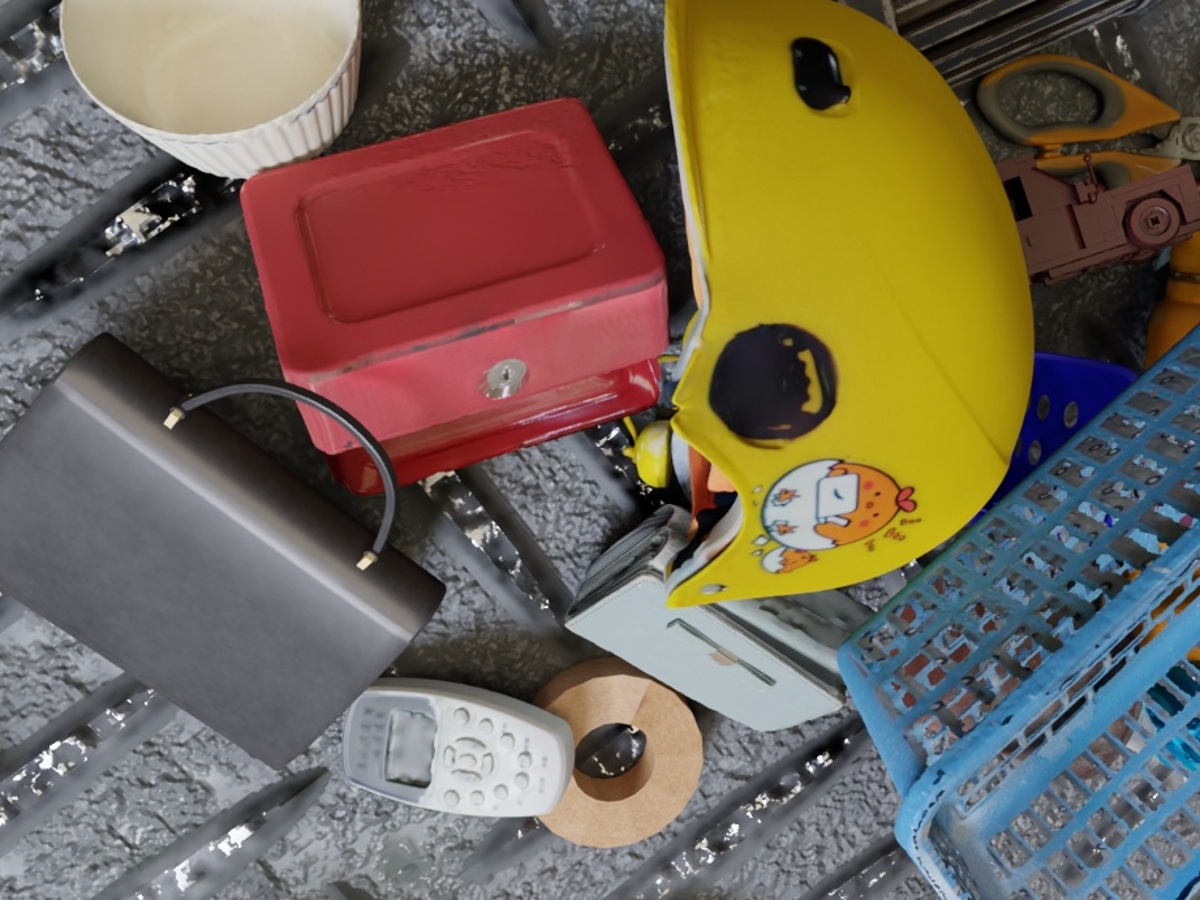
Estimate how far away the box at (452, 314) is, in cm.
51.2
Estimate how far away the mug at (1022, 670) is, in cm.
63.3
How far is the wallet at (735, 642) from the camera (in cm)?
58.8
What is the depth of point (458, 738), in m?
0.572
